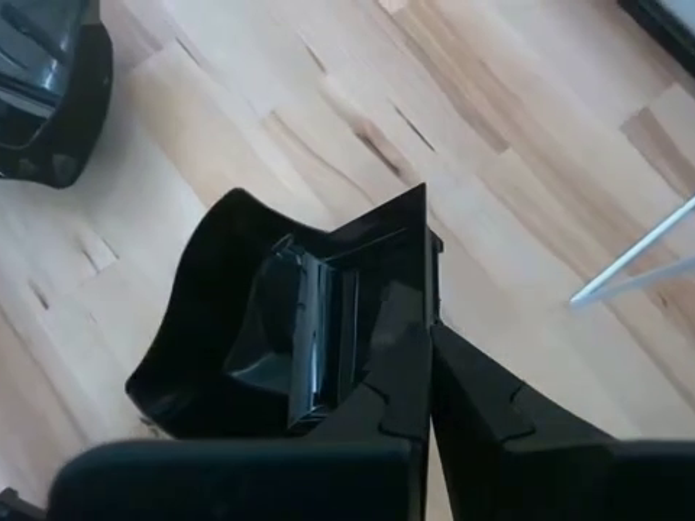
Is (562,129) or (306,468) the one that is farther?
(562,129)

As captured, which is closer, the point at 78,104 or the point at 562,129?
the point at 78,104

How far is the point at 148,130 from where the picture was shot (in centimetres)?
23.5

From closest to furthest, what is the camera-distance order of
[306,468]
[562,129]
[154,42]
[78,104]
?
[306,468] → [78,104] → [562,129] → [154,42]

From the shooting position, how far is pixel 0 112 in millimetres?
209

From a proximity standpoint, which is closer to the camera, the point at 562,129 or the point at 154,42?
the point at 562,129

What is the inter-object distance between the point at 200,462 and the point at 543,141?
227 millimetres

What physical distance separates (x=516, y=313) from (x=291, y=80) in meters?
0.156

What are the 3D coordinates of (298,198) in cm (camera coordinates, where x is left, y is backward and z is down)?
(2.2, -22.3, -2.9)

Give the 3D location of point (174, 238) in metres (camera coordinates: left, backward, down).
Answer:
(0.079, -0.223, -0.010)

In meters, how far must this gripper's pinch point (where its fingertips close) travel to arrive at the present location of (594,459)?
0.071

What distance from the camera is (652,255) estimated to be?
0.687ft

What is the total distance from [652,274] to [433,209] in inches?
4.18

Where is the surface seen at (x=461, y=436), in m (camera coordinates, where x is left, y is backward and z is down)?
(-0.018, -0.075, 0.029)

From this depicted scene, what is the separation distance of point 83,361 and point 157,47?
6.11 inches

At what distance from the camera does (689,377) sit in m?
0.199

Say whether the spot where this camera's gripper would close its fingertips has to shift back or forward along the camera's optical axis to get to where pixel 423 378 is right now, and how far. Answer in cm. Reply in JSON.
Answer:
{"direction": "back", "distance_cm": 3.1}

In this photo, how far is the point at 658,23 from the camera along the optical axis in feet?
0.729

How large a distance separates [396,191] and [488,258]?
5.3cm

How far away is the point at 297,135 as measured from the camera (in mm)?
230

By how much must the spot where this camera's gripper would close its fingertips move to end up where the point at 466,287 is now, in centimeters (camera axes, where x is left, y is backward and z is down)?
(-3.6, -10.4, -0.7)

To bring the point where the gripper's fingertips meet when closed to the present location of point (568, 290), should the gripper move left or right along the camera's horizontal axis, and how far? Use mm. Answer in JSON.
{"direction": "right", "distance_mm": 82}

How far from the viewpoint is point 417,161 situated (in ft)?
0.735

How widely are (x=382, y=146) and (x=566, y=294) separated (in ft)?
0.361

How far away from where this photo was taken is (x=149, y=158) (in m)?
0.232

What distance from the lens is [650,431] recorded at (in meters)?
0.196

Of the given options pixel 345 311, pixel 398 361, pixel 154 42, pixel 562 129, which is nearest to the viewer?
pixel 398 361
